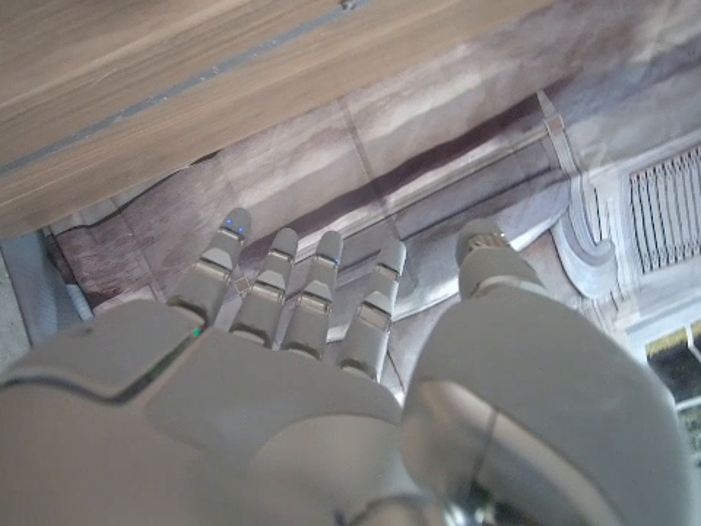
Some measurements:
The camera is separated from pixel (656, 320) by 66.8 cm.
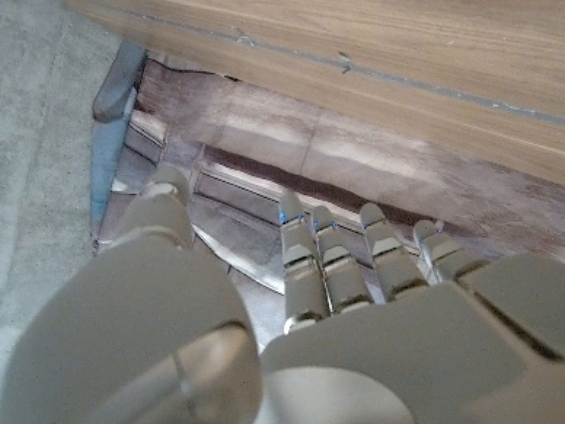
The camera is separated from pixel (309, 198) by 70.5 cm.
